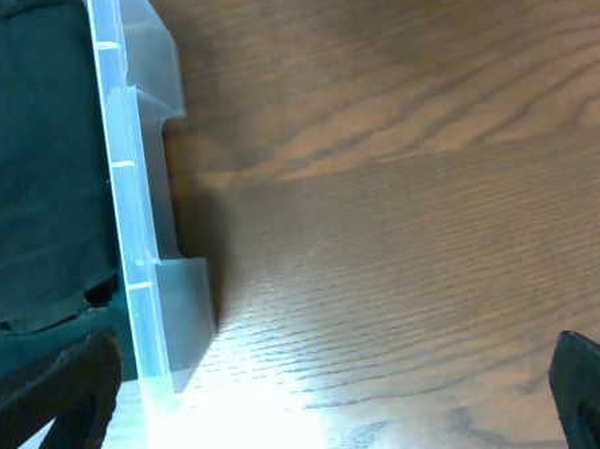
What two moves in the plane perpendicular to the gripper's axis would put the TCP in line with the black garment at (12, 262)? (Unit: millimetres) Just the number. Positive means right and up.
(-175, -55)
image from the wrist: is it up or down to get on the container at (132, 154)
up
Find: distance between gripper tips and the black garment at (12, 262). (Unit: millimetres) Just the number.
223
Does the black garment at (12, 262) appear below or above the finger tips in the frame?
above
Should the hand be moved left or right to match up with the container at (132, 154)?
left
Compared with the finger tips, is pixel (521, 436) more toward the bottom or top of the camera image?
bottom
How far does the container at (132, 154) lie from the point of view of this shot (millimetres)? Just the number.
186
